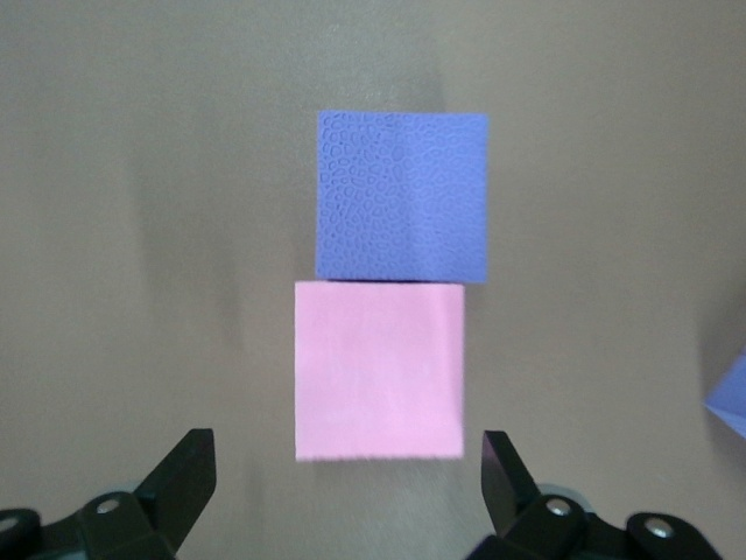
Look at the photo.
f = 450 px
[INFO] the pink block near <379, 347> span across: 58 mm.
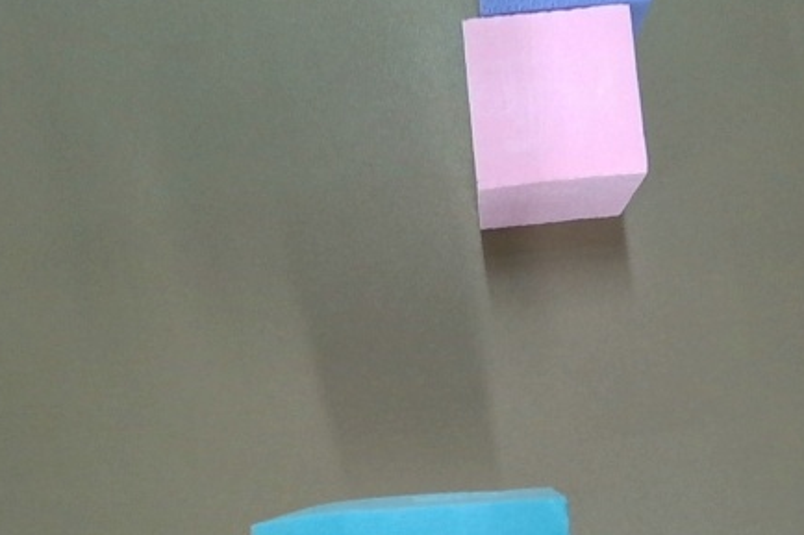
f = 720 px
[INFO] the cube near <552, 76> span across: 58 mm.
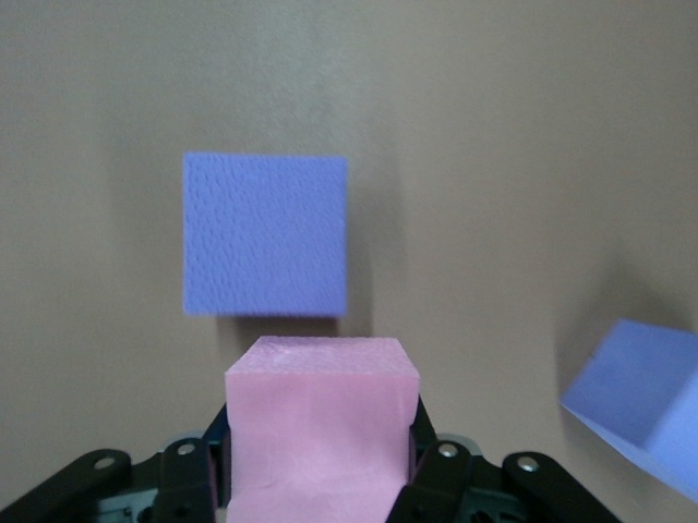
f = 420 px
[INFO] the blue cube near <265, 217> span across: 58 mm.
